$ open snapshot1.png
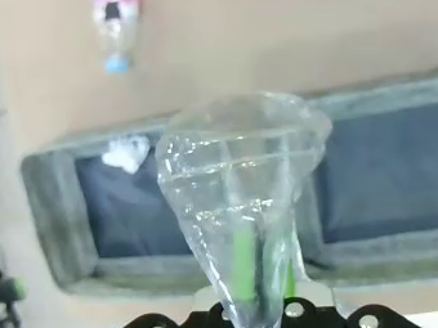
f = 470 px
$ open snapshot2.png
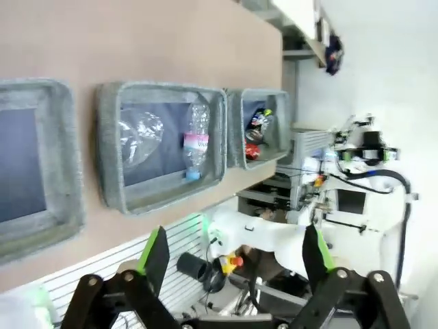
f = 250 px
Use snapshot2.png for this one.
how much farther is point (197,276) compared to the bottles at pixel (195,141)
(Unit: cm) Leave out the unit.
24.5
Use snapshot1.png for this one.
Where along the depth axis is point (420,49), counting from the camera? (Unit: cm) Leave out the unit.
49.8
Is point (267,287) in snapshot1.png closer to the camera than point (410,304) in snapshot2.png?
yes
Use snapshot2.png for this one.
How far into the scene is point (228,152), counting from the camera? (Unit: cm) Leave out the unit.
67.0
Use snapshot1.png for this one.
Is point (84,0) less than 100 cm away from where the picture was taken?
yes
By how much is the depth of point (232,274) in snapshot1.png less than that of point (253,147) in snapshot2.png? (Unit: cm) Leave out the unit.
62.8
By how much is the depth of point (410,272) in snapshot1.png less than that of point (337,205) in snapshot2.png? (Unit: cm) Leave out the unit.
211.9
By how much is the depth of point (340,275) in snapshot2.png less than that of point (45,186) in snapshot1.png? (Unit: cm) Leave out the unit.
57.8
